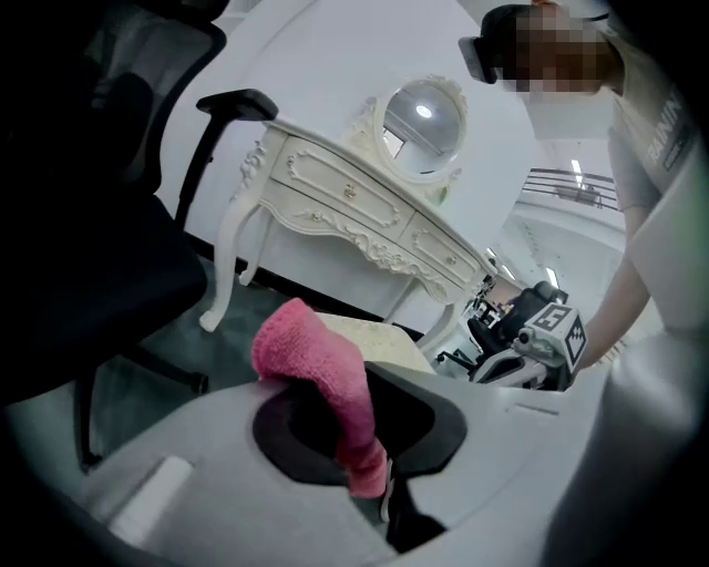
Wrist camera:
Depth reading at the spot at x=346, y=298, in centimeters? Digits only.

109.2

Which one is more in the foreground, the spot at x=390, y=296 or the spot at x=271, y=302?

spot at x=271, y=302

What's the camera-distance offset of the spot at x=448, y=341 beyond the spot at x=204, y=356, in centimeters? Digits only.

125.6

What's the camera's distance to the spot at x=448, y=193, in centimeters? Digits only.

77.9

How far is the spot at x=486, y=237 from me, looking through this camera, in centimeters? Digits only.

103.9

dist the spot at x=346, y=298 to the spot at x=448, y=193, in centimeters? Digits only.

87.9

